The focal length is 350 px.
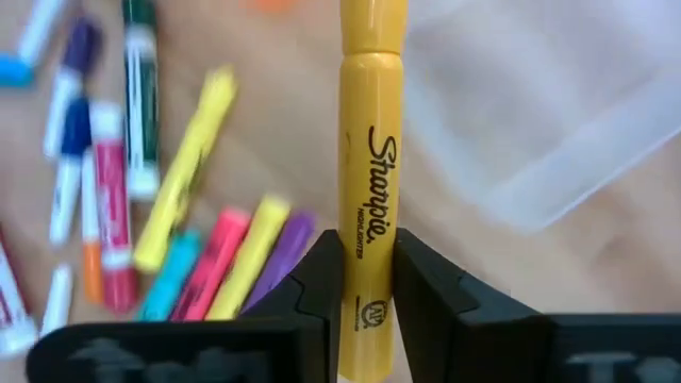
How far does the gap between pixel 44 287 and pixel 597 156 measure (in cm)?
36.0

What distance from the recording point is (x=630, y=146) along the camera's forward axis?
8.80 inches

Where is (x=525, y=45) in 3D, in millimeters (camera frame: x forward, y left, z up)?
(218, -119, 92)

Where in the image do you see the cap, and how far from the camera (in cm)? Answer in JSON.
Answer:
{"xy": [371, 25], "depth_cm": 8.4}

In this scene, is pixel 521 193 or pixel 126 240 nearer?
pixel 126 240

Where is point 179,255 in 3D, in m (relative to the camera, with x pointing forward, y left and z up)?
(0.199, 0.092, -0.038)

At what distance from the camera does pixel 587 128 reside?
8.74 inches

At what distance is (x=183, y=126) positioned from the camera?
21.1 cm

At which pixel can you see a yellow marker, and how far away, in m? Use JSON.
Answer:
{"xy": [371, 160], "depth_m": 0.087}

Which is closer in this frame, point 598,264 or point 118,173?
point 118,173

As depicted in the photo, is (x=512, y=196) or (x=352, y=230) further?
(x=512, y=196)

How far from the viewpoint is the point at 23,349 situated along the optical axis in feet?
0.653

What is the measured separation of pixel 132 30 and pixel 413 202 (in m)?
0.194

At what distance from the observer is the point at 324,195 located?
0.217 meters

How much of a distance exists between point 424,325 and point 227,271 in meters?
0.154

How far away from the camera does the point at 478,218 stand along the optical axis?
0.725 feet

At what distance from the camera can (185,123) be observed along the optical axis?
0.211 m

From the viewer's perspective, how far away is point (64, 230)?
20.3 cm

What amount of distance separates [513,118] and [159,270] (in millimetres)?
243
